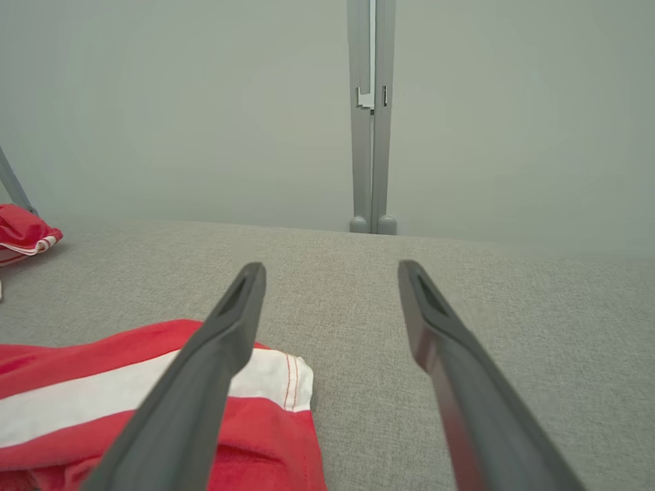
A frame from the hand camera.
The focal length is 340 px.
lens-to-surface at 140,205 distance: 766 millimeters
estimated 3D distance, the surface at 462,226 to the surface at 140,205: 716 millimeters
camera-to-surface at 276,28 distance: 530 millimeters
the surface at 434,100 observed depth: 555 millimeters
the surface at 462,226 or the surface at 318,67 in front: The surface at 318,67
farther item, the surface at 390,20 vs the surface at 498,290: The surface at 390,20
